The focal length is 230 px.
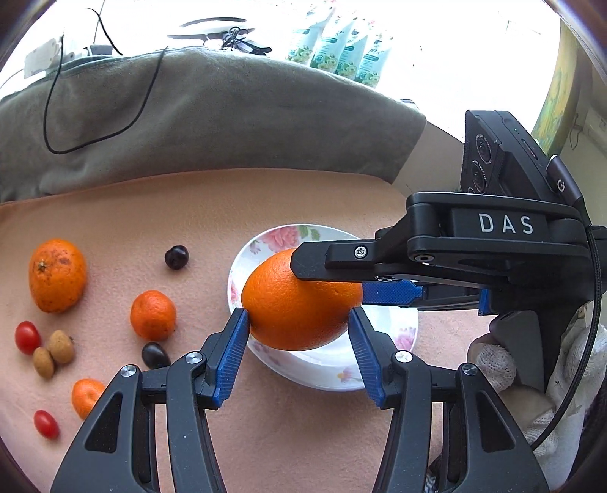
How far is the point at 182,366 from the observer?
2.65 inches

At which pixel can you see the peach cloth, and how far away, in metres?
[189,212], 0.265 metres

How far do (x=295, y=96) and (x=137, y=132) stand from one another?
220mm

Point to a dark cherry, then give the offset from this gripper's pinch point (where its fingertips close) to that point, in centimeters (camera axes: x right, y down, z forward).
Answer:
[176,256], offset (-11.6, -3.1, 7.1)

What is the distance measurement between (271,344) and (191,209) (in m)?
0.22

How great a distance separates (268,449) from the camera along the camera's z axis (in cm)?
12.1

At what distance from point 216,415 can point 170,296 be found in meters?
0.11

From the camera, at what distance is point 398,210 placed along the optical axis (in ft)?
1.36

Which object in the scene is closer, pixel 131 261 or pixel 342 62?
pixel 131 261

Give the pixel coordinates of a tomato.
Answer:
(26, 336)

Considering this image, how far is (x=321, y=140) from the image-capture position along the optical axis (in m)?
0.36

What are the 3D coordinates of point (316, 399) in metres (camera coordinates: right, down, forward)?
(0.014, 0.116, 0.159)

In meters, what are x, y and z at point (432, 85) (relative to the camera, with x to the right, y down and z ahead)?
(0.908, -1.135, 1.092)

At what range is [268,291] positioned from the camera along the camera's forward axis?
117 mm

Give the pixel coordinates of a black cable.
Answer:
(44, 125)

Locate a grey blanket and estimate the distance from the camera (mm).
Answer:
(208,125), 253 mm

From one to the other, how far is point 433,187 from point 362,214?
0.40 metres

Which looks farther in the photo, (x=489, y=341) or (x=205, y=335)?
(x=205, y=335)

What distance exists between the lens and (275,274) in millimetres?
120

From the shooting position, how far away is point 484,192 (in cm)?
10.9

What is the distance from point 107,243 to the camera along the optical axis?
198mm

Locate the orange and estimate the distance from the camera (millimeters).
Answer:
(300,303), 114 millimeters
